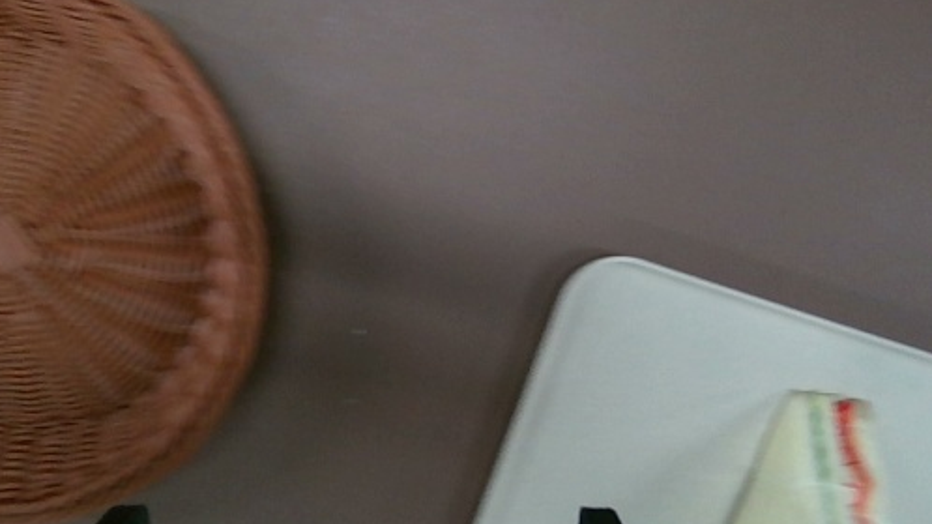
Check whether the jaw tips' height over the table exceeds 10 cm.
yes
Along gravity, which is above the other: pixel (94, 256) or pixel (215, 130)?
pixel (215, 130)
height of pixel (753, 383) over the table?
around 0.0 cm
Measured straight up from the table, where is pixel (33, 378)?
around 1.6 cm
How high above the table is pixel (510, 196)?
around 0.0 cm
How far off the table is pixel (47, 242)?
around 1.5 cm
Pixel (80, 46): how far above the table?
around 1.7 cm
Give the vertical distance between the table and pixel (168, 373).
around 2.1 cm
